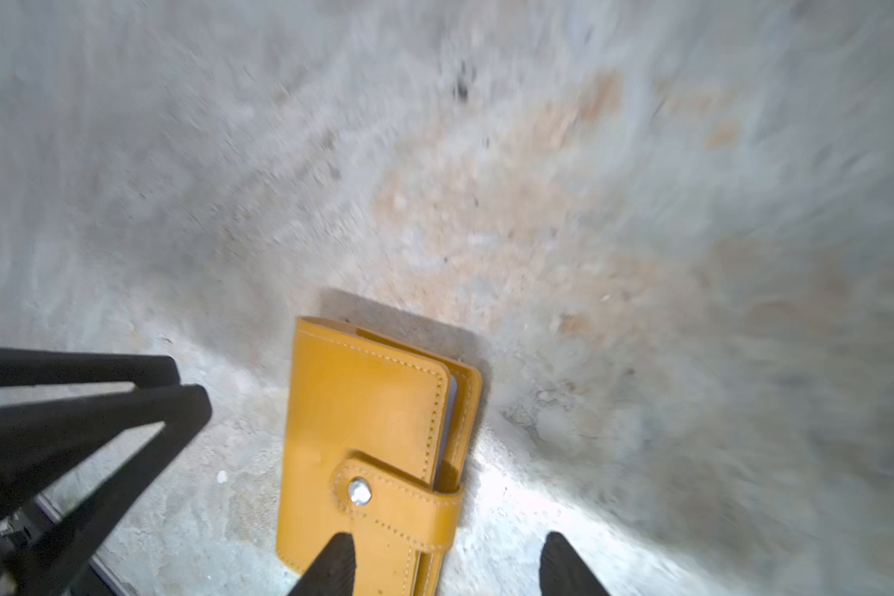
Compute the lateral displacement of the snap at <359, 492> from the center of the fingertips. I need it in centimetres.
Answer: left 3.0 centimetres
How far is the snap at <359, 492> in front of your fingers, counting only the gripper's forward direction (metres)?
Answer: 0.030 metres
